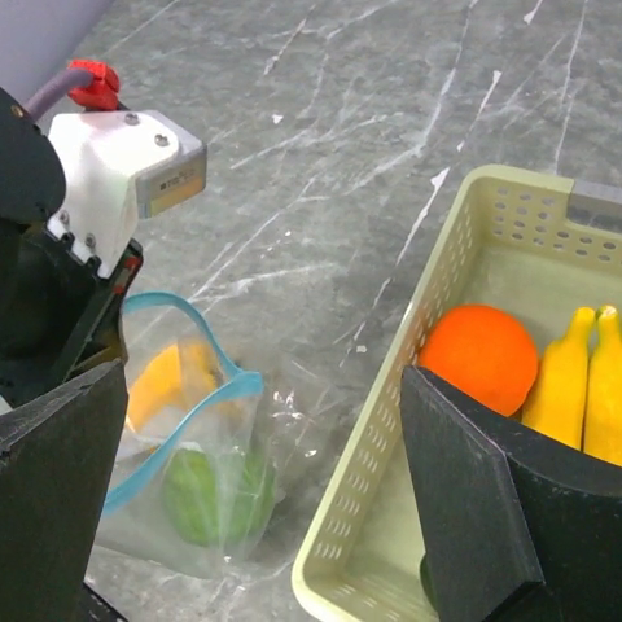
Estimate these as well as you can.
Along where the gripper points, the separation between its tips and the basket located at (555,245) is eight inches.
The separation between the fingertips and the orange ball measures nine inches.
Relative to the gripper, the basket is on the right.
